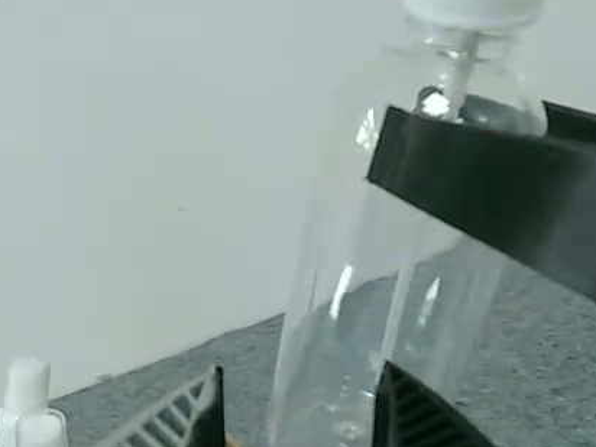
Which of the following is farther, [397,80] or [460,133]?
[397,80]

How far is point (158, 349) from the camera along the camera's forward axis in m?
0.576

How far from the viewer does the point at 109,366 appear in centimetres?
55.0

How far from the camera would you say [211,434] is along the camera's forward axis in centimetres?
11.3

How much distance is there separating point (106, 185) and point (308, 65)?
223mm

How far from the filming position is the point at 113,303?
54.1cm

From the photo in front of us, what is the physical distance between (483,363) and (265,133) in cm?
28.0

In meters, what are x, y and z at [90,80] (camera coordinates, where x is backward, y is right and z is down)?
(-0.494, -0.154, -0.106)

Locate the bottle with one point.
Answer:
(410, 298)

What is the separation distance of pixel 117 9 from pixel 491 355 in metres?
0.409

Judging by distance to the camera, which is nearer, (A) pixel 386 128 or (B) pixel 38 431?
(A) pixel 386 128

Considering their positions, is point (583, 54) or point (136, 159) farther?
point (583, 54)

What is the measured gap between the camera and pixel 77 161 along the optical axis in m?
0.499

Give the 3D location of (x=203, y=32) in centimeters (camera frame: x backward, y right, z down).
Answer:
(-54.4, -7.7, -15.5)

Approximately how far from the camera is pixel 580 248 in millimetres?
78

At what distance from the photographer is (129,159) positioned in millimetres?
525

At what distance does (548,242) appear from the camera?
8.1 cm

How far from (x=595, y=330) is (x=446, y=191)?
0.568m
